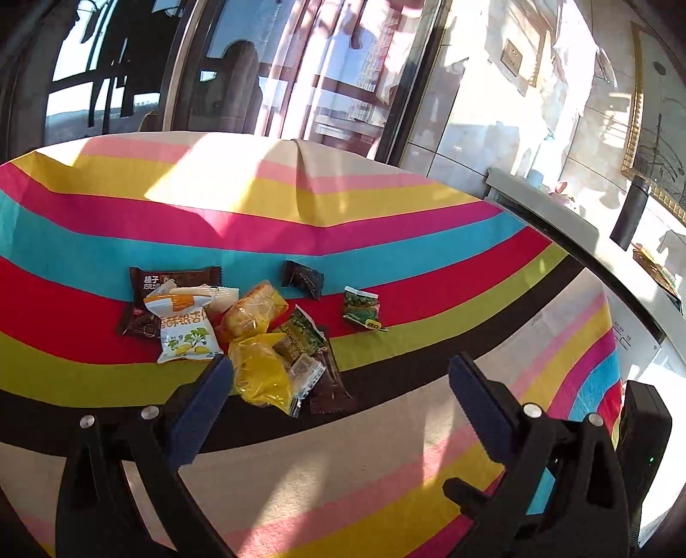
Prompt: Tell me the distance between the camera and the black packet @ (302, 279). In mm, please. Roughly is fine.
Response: ~304 mm

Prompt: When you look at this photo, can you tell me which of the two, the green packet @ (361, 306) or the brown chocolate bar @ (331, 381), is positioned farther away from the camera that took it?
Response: The green packet

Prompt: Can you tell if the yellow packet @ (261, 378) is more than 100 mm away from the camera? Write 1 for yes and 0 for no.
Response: 1

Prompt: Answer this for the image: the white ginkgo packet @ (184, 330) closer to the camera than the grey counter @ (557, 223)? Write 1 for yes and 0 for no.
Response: 1

